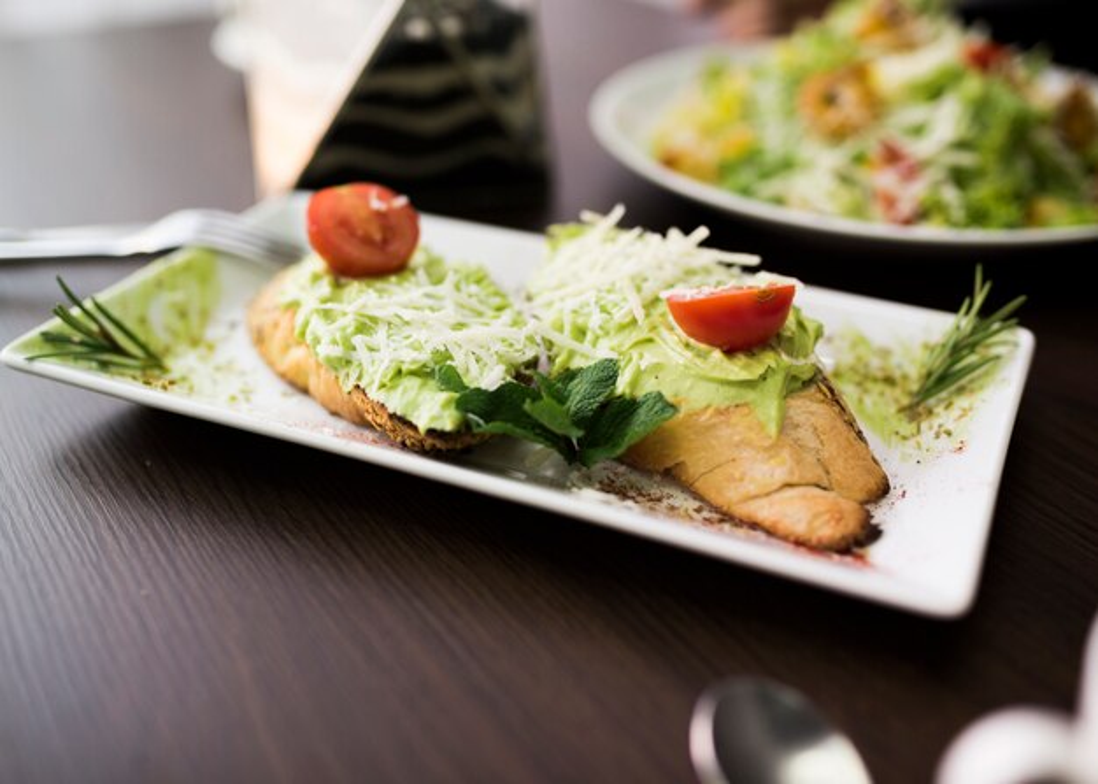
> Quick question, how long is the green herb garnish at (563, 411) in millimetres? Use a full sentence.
The overall length of the green herb garnish at (563, 411) works out to 60 mm.
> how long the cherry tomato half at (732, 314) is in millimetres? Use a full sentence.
The maximum extent of the cherry tomato half at (732, 314) is roughly 29 mm.
